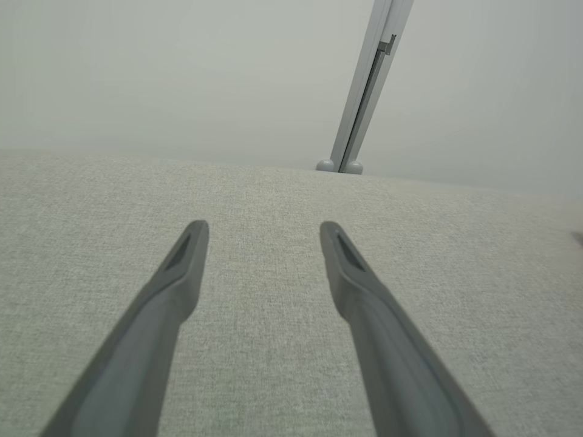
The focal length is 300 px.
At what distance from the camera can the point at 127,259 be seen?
0.691 feet

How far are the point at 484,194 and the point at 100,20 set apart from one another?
663 mm

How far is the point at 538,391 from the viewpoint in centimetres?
18.6

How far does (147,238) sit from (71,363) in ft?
0.333

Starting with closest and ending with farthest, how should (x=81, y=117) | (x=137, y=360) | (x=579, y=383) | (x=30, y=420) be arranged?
(x=137, y=360) → (x=30, y=420) → (x=579, y=383) → (x=81, y=117)

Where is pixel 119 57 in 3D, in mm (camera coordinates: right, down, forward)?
(-314, -294, 510)

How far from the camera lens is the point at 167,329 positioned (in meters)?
0.071

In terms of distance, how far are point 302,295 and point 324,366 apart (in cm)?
5.0

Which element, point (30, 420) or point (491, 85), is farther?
point (491, 85)

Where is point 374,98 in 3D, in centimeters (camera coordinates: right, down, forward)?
(16.8, -24.5, 60.7)

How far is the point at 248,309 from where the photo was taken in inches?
7.67

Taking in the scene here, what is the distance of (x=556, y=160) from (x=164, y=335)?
96.0 centimetres

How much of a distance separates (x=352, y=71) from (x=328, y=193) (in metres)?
0.352

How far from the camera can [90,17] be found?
46.5 cm

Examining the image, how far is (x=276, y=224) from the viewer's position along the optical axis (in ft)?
0.886

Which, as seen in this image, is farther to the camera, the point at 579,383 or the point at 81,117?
the point at 81,117

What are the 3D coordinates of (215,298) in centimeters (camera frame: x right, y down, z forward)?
(-5.0, 5.3, 19.7)

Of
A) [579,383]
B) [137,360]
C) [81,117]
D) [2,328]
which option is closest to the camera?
[137,360]

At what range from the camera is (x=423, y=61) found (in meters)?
0.569

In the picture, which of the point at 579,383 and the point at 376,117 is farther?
the point at 376,117

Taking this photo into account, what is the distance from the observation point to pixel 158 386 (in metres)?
0.065

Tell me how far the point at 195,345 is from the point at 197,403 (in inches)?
1.20

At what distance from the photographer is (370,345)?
0.068m
